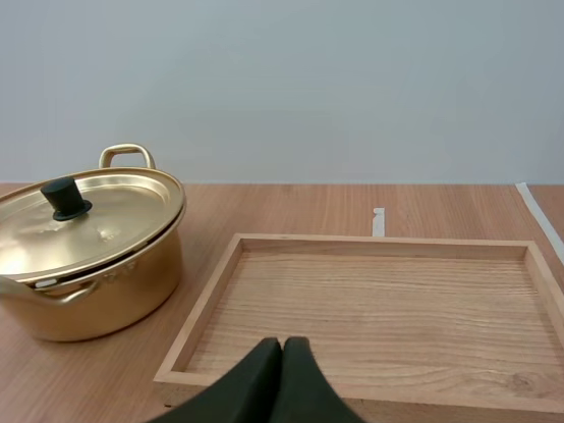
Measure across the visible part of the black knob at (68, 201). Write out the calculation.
Physical size ~ 2.9 cm
Edges: (57, 178), (75, 216)
Apparent size = sqrt((75 - 57)**2 + (216 - 178)**2) = 42 px
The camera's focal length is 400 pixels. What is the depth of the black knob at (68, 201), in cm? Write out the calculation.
Distance = focal length * physical size / apparent size = 400 * 2.9 / 42 = 27.6 cm
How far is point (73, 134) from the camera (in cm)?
48.4
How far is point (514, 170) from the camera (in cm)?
44.6
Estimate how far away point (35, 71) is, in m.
0.44
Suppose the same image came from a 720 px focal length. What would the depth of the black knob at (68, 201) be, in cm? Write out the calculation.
Distance = focal length * physical size / apparent size = 720 * 2.9 / 42 = 49.7 cm
